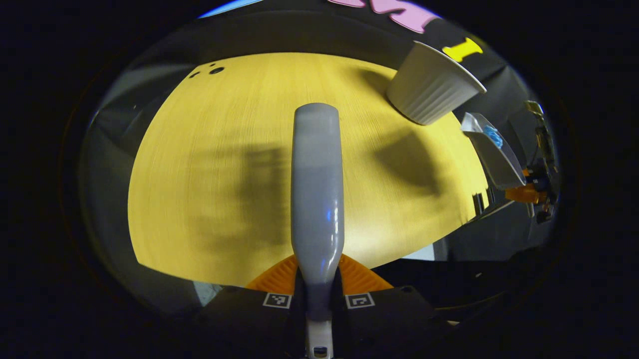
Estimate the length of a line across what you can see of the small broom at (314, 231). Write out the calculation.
Physical span ≈ 3.6 cm
Edges: (291, 231), (344, 231)
Span in pixels = 344 − 291 = 53 px
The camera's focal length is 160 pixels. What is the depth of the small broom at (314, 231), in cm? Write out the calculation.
Depth = focal length × physical span ÷ span in pixels = 160 × 3.6 ÷ 53 = 10.9 cm
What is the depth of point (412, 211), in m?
0.26
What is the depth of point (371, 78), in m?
0.38
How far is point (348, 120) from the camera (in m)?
0.29
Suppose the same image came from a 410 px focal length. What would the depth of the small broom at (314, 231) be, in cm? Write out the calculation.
Depth = focal length × physical span ÷ span in pixels = 410 × 3.6 ÷ 53 = 27.8 cm
